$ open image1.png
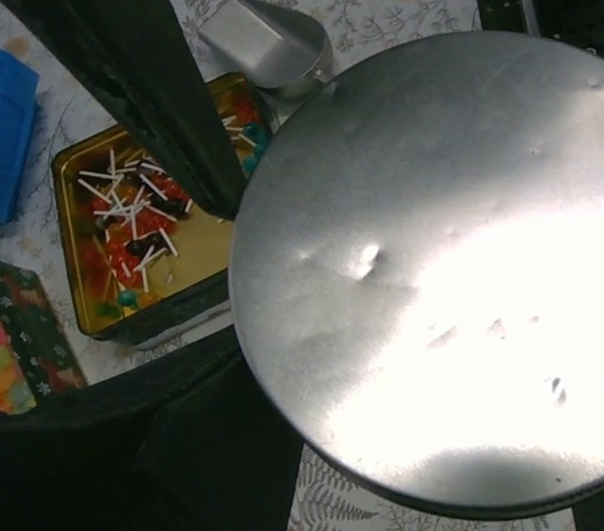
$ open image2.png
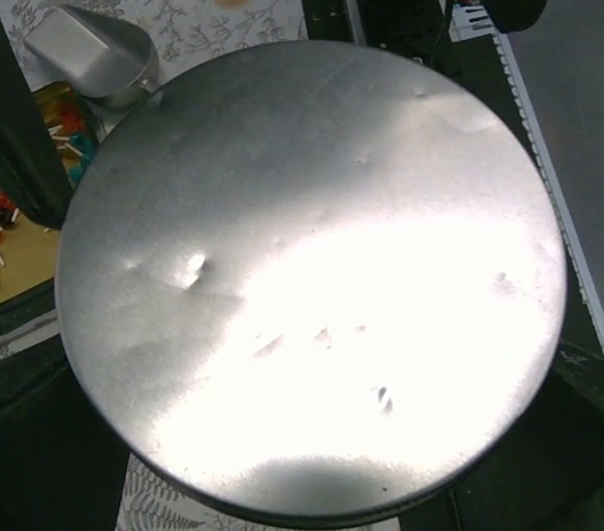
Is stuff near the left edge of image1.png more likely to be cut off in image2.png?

yes

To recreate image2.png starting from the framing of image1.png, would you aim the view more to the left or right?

right

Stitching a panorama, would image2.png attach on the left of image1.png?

no

